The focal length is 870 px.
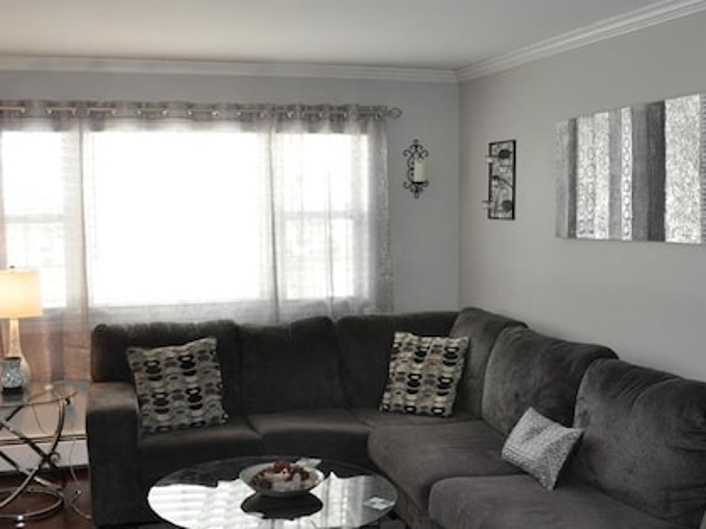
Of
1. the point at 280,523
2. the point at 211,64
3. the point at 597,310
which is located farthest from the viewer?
the point at 211,64

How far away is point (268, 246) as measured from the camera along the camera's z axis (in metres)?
5.43

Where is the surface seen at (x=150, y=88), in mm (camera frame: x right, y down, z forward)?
(-1225, -1066, 5246)

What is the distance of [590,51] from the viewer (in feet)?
14.4

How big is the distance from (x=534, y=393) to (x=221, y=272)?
7.21ft

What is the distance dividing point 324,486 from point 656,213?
74.2 inches

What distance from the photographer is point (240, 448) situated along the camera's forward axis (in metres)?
4.31

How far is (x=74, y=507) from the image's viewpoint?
4578 mm

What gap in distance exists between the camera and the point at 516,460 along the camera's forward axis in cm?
374

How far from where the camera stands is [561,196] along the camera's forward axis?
462cm

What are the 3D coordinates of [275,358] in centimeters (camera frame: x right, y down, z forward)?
(-45, 54, 496)

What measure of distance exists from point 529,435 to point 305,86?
2797 millimetres

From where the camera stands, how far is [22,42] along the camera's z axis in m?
4.50

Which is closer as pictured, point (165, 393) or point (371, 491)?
point (371, 491)

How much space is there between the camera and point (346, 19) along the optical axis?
13.1ft

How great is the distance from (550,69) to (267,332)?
7.09 ft

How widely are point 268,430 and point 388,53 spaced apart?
223cm

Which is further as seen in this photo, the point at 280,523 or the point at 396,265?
the point at 396,265

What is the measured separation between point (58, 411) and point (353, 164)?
240 centimetres

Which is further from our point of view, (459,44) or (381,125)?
(381,125)

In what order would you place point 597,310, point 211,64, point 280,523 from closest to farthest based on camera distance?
1. point 280,523
2. point 597,310
3. point 211,64

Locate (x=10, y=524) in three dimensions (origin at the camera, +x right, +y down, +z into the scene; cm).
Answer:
(-173, 132, 434)

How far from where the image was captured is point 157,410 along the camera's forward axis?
4.46 meters
